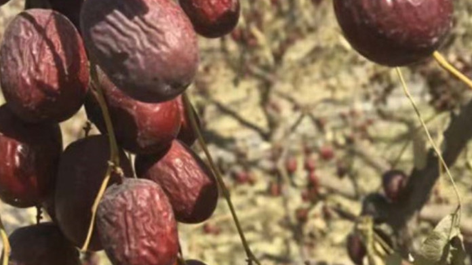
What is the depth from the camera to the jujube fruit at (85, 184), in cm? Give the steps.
Edges: (101, 134), (68, 240)
Real span across the view: about 3.6 cm
Apparent span = sqrt((101 - 68)^2 + (240 - 134)^2) = 111 px
Focal length: about 870 px
Depth = focal length * real span / apparent span = 870 * 3.6 / 111 = 28.2 cm
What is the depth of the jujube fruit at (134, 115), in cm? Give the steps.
Edges: (86, 102), (179, 133)
Real span across the view: about 3.3 cm
Apparent span = sqrt((179 - 86)^2 + (133 - 102)^2) = 98 px
Depth = focal length * real span / apparent span = 870 * 3.3 / 98 = 29.3 cm
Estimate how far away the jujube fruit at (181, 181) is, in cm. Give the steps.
Edges: (140, 156), (199, 223)
Real span across the view: about 3.1 cm
Apparent span = sqrt((199 - 140)^2 + (223 - 156)^2) = 89 px
Depth = focal length * real span / apparent span = 870 * 3.1 / 89 = 30.3 cm
